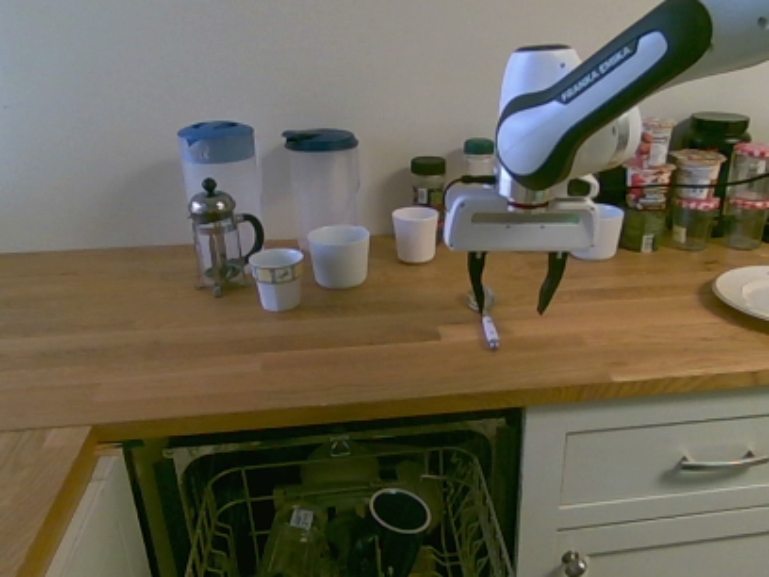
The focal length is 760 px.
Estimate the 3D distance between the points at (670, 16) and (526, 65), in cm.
22.6
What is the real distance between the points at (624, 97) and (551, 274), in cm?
34.7
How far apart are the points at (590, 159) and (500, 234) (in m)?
0.196
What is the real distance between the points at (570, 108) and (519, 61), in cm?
16.1
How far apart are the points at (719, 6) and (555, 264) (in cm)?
41.9
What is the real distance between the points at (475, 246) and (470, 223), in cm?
3.2
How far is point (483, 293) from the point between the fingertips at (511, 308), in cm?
5.4
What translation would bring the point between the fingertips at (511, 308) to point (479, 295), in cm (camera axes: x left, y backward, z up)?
4.6, 2.8, 1.7
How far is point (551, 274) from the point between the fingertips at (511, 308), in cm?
7.4
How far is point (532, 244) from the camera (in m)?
0.978
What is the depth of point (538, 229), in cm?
96.9
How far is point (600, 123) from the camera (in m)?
0.721
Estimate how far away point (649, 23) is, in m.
0.665
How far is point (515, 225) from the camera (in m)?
0.964
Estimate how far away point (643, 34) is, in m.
0.670
